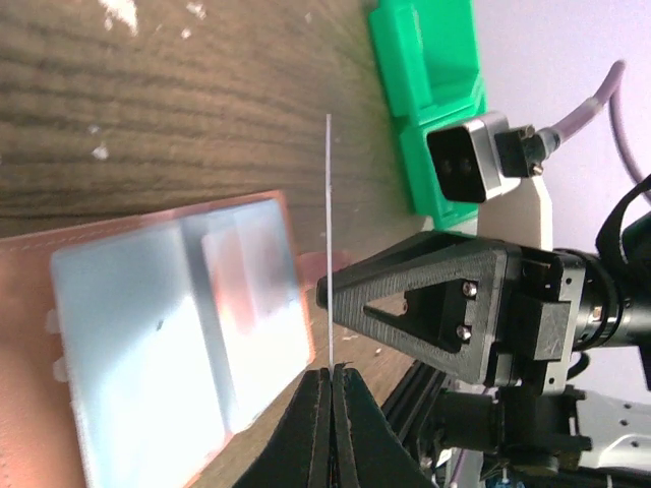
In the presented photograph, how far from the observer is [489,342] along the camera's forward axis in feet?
0.597

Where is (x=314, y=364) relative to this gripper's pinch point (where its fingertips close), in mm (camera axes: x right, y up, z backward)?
(-10, -39, -155)

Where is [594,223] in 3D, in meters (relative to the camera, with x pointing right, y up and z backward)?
(0.437, 0.040, -0.651)

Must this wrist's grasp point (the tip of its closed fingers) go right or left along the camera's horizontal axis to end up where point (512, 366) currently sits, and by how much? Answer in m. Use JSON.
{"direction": "right", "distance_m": 0.084}

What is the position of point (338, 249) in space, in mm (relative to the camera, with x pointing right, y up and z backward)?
(6, -2, -292)

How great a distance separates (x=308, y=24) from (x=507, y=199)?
18.2cm

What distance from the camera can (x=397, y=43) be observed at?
0.364m

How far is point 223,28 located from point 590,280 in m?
0.227

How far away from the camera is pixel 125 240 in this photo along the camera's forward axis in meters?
0.129

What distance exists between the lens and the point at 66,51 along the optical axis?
0.419ft

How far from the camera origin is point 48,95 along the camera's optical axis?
0.122 meters

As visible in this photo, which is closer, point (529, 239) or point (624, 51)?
point (529, 239)

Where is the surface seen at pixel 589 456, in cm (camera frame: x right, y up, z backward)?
(24.6, -19.8, -37.3)

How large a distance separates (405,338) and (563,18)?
27.51 inches

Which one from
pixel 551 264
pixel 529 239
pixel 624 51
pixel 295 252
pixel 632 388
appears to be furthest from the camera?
pixel 632 388

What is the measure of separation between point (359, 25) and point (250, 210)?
259mm

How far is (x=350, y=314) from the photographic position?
0.182 metres

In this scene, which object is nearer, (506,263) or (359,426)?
(359,426)

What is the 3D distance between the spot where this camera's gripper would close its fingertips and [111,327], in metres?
0.070

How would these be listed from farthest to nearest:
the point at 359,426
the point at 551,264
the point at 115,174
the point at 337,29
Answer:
the point at 337,29 > the point at 551,264 > the point at 115,174 > the point at 359,426

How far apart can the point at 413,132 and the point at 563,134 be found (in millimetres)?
232

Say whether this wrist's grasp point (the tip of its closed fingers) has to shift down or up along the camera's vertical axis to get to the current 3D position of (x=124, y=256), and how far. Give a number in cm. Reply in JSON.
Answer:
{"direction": "up", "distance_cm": 3.2}

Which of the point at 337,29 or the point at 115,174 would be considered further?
the point at 337,29

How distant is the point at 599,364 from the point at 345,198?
0.642m

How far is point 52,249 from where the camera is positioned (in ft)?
0.394

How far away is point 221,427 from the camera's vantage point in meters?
0.164

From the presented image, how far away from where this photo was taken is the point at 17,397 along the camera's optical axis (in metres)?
0.109
